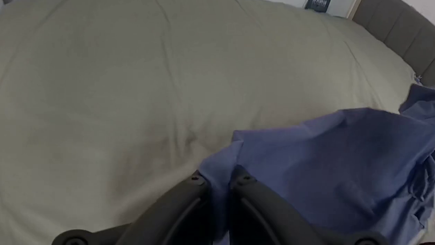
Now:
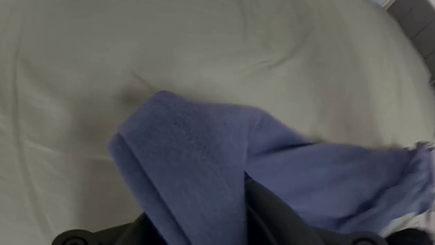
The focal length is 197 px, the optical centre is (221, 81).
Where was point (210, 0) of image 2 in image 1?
[132, 122]
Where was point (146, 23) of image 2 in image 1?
[79, 166]
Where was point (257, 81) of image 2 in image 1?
hidden
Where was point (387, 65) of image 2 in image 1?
[357, 96]
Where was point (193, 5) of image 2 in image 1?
[116, 134]
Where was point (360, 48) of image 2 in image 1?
[317, 97]
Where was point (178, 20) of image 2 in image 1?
[104, 156]
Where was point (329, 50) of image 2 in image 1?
[273, 126]
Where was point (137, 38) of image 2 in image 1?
[74, 184]
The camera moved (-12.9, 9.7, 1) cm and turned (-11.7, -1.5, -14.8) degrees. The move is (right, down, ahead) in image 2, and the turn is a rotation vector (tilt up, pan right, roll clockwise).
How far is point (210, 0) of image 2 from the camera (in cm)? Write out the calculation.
Match in image 1: (132, 122)
Lens distortion: too large to triangulate
Depth ≈ 30.5 cm
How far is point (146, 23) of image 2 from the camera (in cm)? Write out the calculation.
Match in image 1: (79, 166)
Lens distortion: too large to triangulate
Depth ≈ 23.8 cm
